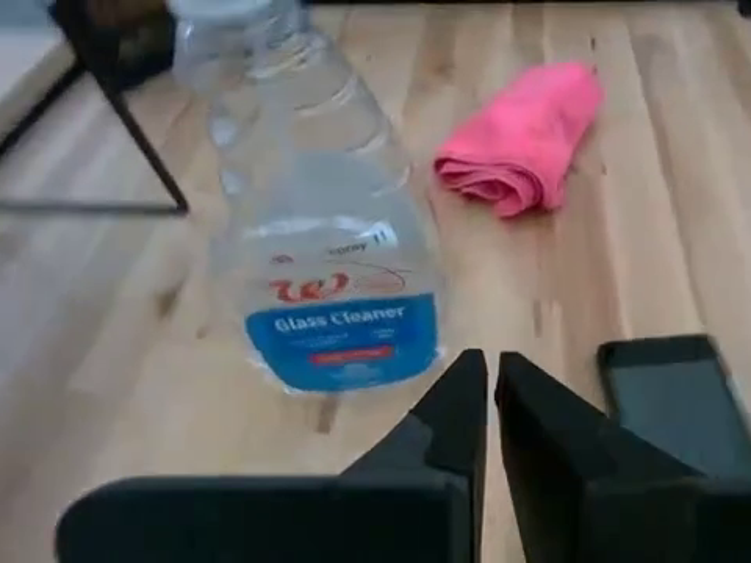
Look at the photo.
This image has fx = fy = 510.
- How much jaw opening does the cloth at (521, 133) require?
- Looks like 3.4 inches.
